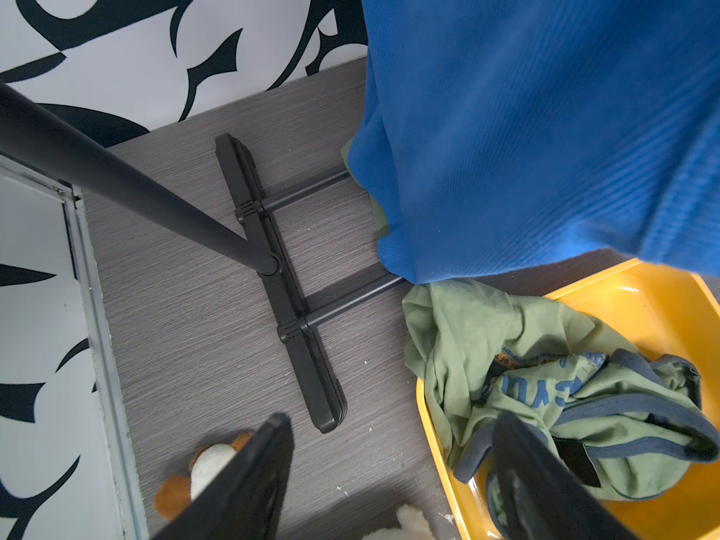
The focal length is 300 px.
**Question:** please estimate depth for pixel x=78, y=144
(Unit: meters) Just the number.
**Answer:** 0.145

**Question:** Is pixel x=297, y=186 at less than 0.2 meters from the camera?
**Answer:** No

